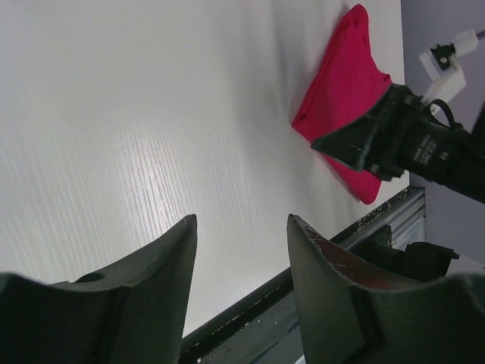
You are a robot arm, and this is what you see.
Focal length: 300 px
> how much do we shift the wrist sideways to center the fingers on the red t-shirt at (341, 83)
It's 161 millimetres right.
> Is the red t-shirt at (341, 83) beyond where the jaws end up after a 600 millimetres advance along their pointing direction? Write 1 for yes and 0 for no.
0
